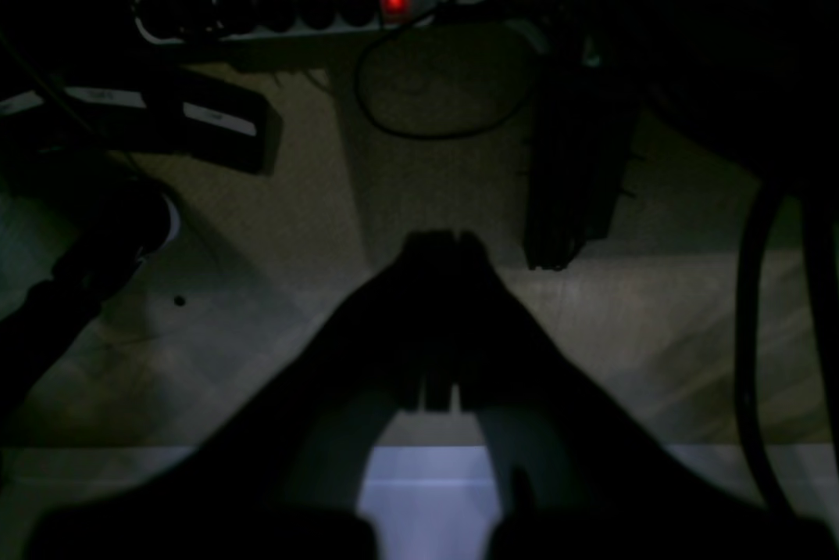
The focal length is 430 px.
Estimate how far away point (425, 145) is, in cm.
59.9
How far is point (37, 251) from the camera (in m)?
0.761
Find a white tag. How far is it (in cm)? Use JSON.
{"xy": [196, 112], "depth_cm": 57.2}
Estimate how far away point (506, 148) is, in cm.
59.7
